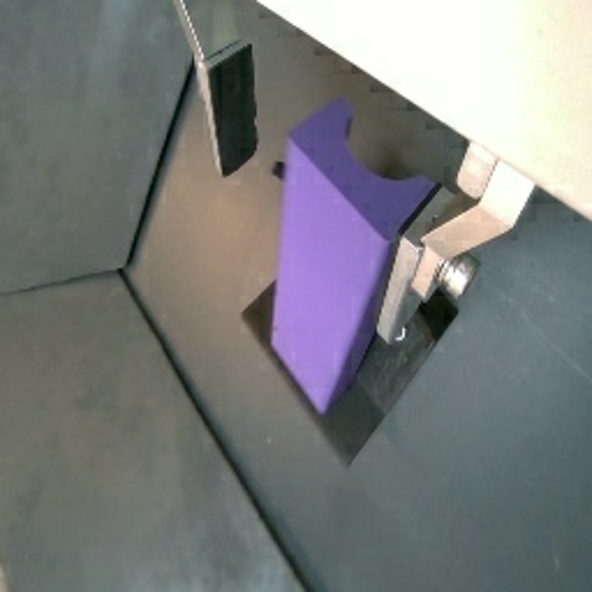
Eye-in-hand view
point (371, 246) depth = 14.4 cm
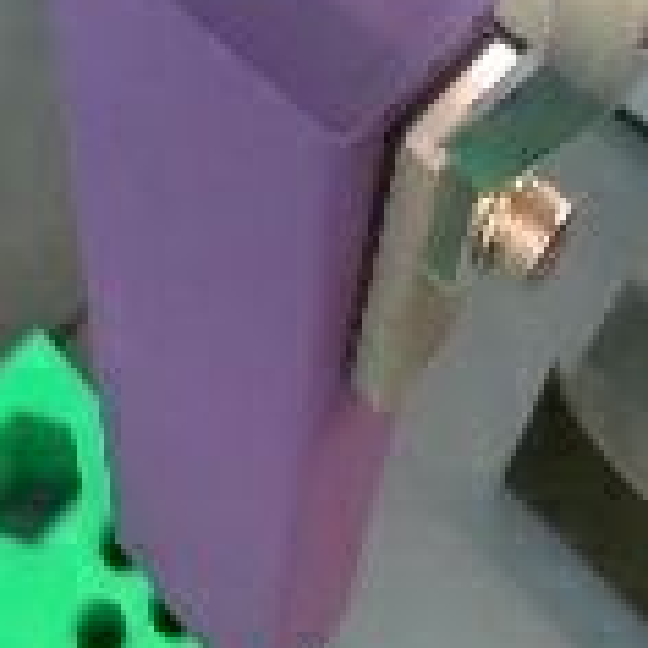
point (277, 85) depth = 11.0 cm
